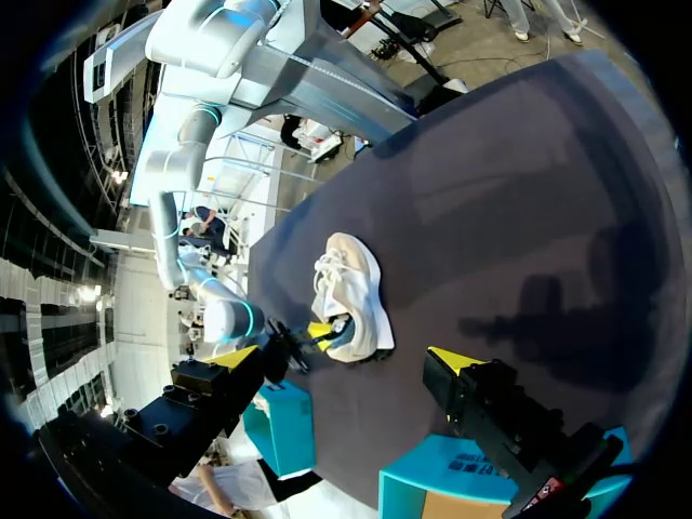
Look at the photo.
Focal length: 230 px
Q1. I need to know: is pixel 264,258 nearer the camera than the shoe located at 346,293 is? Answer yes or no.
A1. No

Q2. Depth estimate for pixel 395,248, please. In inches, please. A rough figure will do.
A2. 18

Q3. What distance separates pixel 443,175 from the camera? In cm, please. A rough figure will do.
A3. 37

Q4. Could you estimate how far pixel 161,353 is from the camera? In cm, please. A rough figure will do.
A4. 507

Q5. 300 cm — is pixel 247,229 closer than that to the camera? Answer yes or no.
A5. No

